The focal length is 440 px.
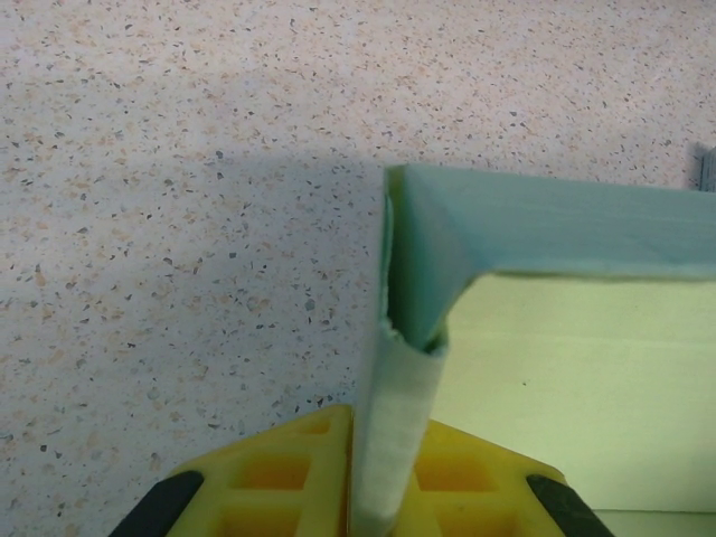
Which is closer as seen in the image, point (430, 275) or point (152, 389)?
point (430, 275)

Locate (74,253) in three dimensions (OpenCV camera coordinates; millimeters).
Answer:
(-112, -6, 171)

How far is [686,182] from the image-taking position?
0.27m

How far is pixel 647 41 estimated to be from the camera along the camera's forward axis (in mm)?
319

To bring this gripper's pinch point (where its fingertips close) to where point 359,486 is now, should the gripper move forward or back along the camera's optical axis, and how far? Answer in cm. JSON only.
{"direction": "back", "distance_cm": 3.6}

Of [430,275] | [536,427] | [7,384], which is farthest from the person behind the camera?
[7,384]

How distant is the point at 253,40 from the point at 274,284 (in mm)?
144

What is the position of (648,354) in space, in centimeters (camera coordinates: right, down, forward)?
(6.4, 1.9, 9.6)

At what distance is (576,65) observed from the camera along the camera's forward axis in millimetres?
290

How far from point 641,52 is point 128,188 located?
13.85 inches

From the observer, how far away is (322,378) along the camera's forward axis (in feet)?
0.56

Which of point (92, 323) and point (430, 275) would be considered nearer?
point (430, 275)

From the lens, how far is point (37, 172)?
18.1 cm

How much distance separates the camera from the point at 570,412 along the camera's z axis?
0.340 ft

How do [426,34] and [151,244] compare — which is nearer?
[151,244]

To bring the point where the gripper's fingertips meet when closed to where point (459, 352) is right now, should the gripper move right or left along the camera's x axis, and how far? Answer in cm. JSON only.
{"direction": "right", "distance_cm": 2.0}

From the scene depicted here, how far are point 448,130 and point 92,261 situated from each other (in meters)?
0.18

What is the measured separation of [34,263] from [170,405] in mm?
78

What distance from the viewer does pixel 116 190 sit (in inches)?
7.30

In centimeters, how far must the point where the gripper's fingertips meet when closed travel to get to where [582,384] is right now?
5.1

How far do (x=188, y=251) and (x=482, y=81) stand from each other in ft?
0.65

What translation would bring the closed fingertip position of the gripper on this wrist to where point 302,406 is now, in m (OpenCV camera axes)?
(-0.022, 0.019, 0.073)

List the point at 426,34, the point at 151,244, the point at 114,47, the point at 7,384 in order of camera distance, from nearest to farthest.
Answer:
the point at 7,384, the point at 151,244, the point at 114,47, the point at 426,34

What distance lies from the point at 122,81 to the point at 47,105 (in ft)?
0.11

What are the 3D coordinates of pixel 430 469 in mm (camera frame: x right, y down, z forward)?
(12, 33, 70)

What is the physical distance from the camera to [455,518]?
0.06 meters

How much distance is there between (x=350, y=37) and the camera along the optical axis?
10.01 inches
